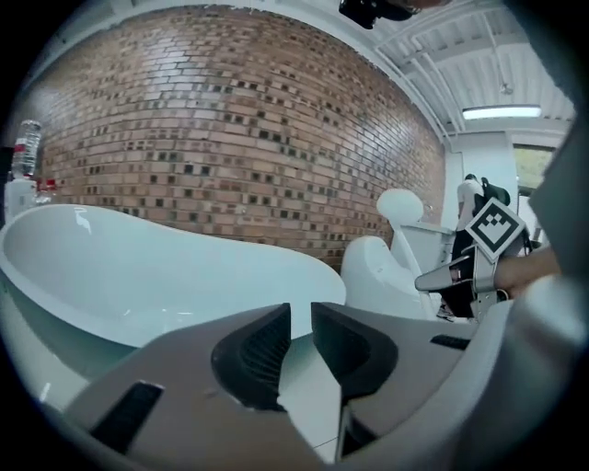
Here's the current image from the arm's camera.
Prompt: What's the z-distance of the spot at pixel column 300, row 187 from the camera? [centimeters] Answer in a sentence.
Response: The spot at pixel column 300, row 187 sits 81.9 centimeters from the camera.

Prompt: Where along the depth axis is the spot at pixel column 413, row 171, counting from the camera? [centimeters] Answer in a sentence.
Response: From the lens, the spot at pixel column 413, row 171 is about 126.4 centimeters away.

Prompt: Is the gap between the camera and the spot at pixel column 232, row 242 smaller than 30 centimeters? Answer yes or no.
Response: no

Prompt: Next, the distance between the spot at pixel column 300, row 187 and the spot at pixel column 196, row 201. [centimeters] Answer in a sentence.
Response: The distance of the spot at pixel column 300, row 187 from the spot at pixel column 196, row 201 is about 58.7 centimeters.

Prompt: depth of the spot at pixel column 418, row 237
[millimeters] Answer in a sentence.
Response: Along the camera's viewing axis, the spot at pixel column 418, row 237 is 1036 millimeters out.

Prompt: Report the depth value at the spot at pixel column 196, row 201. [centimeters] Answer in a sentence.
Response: The depth of the spot at pixel column 196, row 201 is 62.6 centimeters.

